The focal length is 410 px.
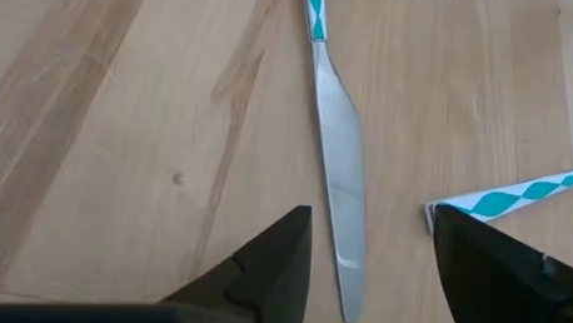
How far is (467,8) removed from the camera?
224mm

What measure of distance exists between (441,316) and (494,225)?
5.3 cm

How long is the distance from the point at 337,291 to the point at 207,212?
53 millimetres

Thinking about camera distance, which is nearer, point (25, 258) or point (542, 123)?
point (25, 258)

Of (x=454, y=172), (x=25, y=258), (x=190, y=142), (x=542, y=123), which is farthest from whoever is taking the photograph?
(x=542, y=123)

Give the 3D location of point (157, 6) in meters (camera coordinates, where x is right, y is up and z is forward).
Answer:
(-0.047, 0.057, 0.154)

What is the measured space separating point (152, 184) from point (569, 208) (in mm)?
206

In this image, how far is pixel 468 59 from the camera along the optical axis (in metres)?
0.21

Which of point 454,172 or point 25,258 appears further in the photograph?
point 454,172

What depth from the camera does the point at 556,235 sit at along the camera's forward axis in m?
0.19

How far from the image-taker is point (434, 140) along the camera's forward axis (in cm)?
18.2

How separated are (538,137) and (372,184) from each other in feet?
0.39

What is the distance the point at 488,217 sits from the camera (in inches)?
6.56

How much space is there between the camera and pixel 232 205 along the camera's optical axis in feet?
0.46

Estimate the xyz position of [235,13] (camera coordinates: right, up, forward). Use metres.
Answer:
(-0.020, 0.060, 0.165)

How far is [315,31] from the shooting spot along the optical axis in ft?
0.55

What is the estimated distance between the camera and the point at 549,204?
19.7 centimetres

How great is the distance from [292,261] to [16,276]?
0.264 ft

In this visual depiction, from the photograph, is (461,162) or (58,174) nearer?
(58,174)

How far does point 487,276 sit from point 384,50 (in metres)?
0.14

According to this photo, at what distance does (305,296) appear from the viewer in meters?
0.10

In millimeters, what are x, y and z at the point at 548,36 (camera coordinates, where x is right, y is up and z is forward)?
(173, 82, 247)

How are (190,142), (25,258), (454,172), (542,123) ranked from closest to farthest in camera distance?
1. (25,258)
2. (190,142)
3. (454,172)
4. (542,123)
